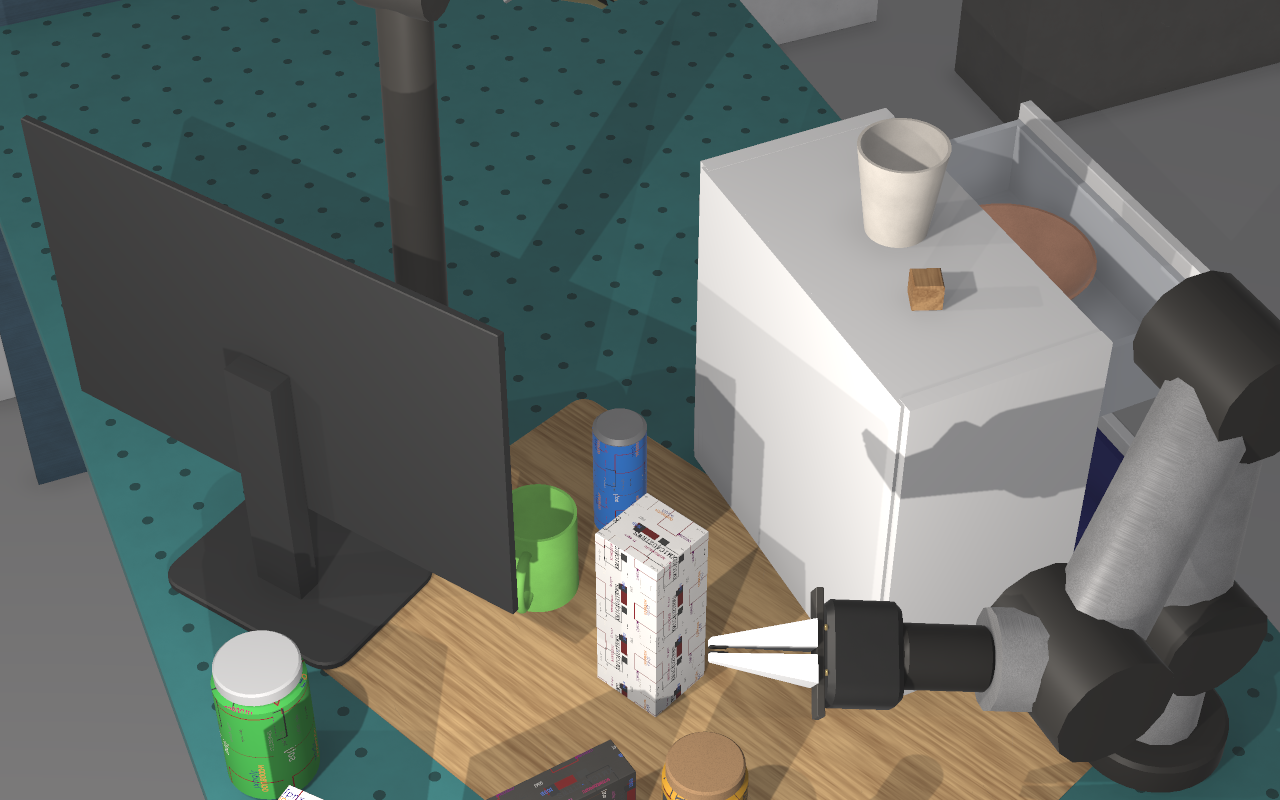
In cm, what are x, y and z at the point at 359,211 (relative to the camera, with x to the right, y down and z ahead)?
(-32.9, -22.1, 263.3)

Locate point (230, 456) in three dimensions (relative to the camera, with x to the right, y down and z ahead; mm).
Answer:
(-390, 54, 2140)

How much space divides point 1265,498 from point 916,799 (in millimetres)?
1592

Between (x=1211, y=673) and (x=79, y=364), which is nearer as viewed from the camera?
(x=1211, y=673)

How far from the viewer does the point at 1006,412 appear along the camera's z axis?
1.890 meters

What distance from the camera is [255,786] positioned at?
1.985 m

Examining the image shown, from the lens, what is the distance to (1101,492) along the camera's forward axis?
223.2 cm

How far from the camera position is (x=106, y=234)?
6.694 ft

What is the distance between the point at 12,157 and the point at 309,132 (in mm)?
357

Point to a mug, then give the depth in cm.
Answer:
(545,547), 210.8 cm

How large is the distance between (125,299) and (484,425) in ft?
1.392

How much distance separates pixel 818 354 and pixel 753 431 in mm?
213

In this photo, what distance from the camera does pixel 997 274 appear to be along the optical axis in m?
1.962

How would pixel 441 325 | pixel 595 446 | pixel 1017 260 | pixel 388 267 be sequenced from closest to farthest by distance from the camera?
pixel 441 325 → pixel 1017 260 → pixel 595 446 → pixel 388 267

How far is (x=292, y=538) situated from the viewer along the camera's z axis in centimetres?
210.9

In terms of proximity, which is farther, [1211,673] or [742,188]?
[742,188]

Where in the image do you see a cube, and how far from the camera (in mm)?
(926,289), 1908 mm

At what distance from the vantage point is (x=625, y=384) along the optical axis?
2410mm

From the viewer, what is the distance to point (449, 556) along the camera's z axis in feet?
6.625
